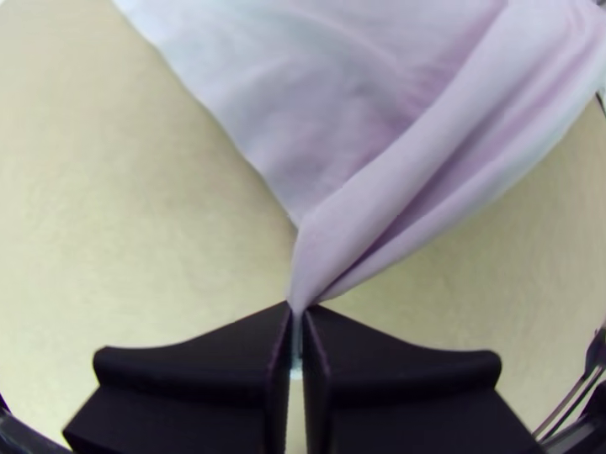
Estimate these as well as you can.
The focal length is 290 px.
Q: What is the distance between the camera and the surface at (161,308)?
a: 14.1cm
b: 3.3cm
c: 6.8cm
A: a
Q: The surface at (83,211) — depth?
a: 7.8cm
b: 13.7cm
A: b
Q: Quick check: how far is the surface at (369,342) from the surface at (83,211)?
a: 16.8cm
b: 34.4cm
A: a
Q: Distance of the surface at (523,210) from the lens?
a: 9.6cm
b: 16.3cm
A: b
